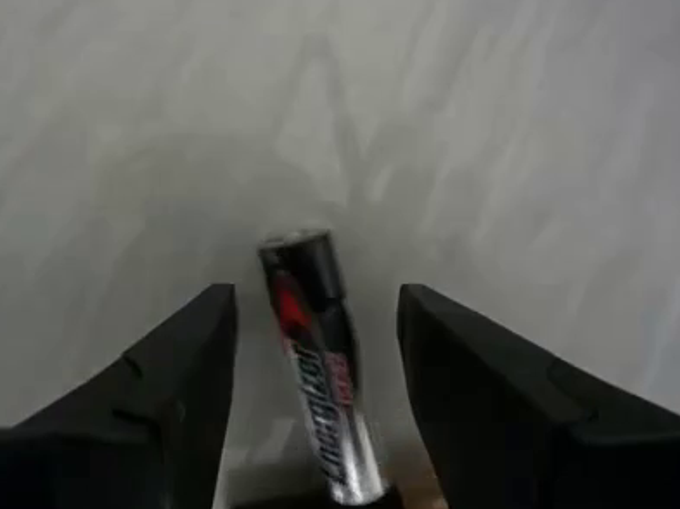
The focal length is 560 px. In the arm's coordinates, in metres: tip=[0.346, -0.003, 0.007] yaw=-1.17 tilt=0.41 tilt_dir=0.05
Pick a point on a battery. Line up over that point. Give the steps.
Battery: at (312, 364)
Going straight down, the gripper lands at: (311, 311)
Offset right in the image ≈ -0.002 m
Offset up in the image ≈ -0.008 m
Image right, in the arm's axes = (cos(yaw), sin(yaw)) = (cos(-1.17), sin(-1.17)) = (0.390, -0.921)
Image up, in the arm's axes = (-sin(yaw), cos(yaw)) = (0.921, 0.390)
Move = offset right × image right + offset up × image up = -0.002 × (0.390, -0.921) + (-0.008) × (0.921, 0.390) = (-0.008, -0.001) m
New position = tip + move = (0.346, -0.003) + (-0.008, -0.001) = (0.338, -0.004) m
Distance to move = √((-0.008)² + (-0.001)²) = 0.008 m
Already lined up (within 0.02 m)? 0.008 < 0.02, so yes
